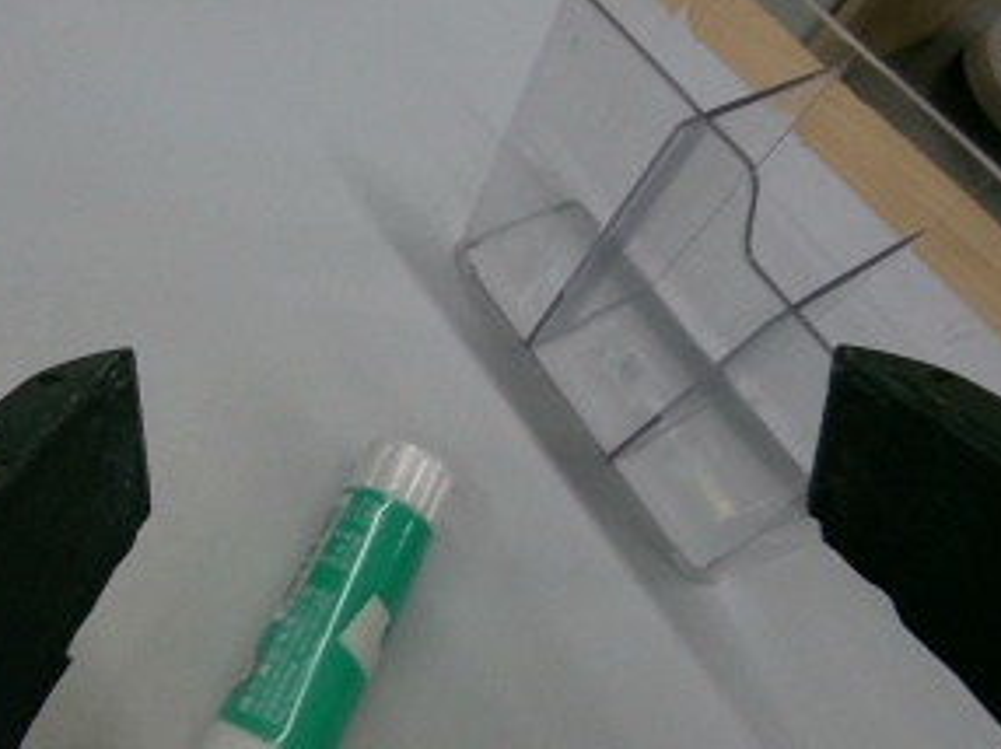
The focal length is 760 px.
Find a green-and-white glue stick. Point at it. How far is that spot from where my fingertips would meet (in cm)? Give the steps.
Where the fingertips would meet: pixel (471, 372), depth ≈ 11.2 cm
Green-and-white glue stick: pixel (292, 701), depth ≈ 15.2 cm
Ahead = object depth - fingertip depth = 15.2 - 11.2 = 4.0 cm
Right of the fingertips ≈ -3.3 cm
Down from the fingertips ≈ 6.8 cm
Total distance = √(ahead² + right² + down²) = √(4.0² + (-3.3)² + 6.8²) = 8.6 cm
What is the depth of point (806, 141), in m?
0.209
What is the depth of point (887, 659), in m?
0.210
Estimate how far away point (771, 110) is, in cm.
19.3
